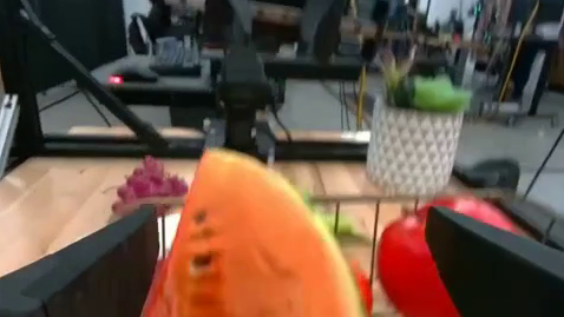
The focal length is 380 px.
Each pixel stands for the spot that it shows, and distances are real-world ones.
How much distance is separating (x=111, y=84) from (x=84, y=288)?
95.6 centimetres

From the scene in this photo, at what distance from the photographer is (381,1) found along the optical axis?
316 mm

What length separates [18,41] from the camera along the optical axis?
0.558 meters

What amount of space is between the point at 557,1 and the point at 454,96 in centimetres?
465.5

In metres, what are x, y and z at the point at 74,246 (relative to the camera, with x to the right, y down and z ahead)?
(-0.042, 0.018, 0.075)

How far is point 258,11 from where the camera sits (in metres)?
0.305

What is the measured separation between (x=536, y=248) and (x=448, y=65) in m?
5.424

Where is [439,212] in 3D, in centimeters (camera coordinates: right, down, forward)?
(4.2, 1.5, 10.5)

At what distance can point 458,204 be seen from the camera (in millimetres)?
223

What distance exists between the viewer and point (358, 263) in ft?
1.321

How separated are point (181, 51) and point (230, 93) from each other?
72.7 cm

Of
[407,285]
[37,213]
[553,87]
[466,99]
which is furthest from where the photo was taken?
[553,87]

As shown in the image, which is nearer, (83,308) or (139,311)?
(83,308)

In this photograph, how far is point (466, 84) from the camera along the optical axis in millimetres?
4826

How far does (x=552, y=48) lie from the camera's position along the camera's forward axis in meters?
4.215

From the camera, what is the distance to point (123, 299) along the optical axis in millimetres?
82

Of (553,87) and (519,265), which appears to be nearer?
(519,265)
